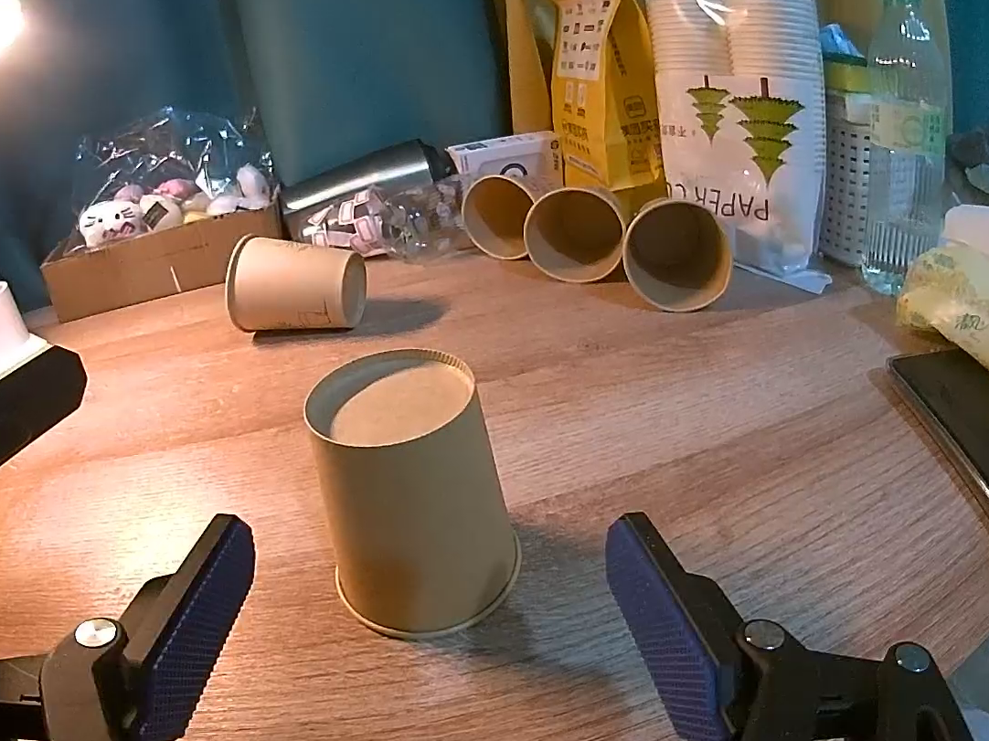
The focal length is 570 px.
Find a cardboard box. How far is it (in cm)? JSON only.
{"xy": [151, 266], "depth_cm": 48.9}
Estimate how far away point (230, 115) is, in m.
0.530
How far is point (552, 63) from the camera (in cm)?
52.1
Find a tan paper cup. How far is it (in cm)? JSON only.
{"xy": [425, 543], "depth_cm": 15.7}
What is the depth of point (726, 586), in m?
0.168
